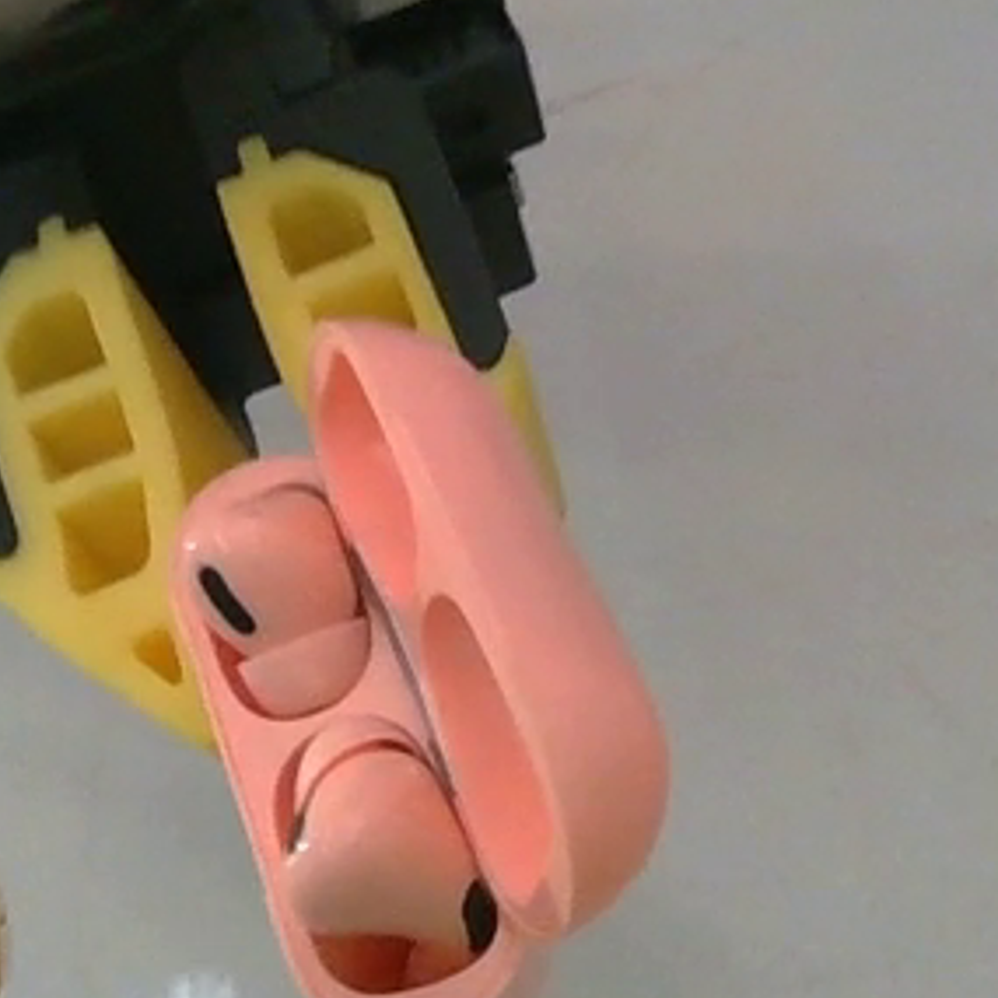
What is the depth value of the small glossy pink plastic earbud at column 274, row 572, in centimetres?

12.8 centimetres

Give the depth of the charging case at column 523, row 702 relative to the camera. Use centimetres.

10.2 centimetres

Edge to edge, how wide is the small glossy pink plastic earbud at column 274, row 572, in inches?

0.5 inches

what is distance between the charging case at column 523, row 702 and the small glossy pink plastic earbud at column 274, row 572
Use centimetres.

3.5 centimetres

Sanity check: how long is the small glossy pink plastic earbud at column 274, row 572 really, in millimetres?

21 millimetres

